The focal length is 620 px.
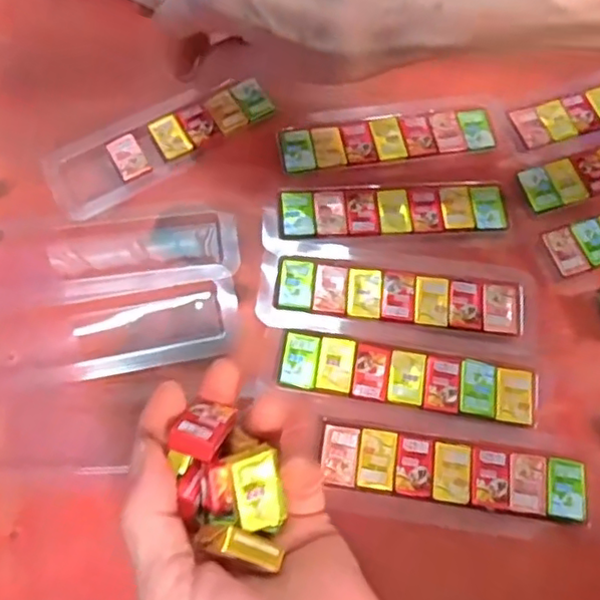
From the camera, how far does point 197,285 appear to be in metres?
0.308

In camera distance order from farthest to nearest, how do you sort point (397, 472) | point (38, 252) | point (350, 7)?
point (38, 252) > point (397, 472) > point (350, 7)

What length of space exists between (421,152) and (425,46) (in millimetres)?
86

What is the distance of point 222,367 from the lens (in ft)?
0.775

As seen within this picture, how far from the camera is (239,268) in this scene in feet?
1.021

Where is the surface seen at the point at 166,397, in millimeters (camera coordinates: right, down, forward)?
(-49, 35, 224)

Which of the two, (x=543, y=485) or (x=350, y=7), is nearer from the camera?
(x=350, y=7)

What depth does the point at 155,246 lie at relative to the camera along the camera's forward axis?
1.037 feet

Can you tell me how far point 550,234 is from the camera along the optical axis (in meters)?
0.326

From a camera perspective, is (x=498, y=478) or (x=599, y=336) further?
(x=599, y=336)

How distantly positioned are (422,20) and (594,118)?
155mm

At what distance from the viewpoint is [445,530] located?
28.3 cm

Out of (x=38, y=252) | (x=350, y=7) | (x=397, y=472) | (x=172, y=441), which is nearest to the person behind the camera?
(x=172, y=441)

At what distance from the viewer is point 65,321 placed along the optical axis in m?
0.303

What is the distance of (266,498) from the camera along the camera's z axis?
21.0cm

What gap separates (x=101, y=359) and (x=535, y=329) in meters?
0.214

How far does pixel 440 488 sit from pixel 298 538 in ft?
0.284

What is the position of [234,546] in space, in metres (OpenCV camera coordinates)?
(-0.021, 0.079, 0.200)

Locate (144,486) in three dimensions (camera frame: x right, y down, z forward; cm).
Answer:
(-5.2, 6.2, 20.7)

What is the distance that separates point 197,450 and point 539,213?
0.225 meters

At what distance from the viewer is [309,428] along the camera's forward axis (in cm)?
28.5

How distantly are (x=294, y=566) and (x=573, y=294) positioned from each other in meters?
0.198
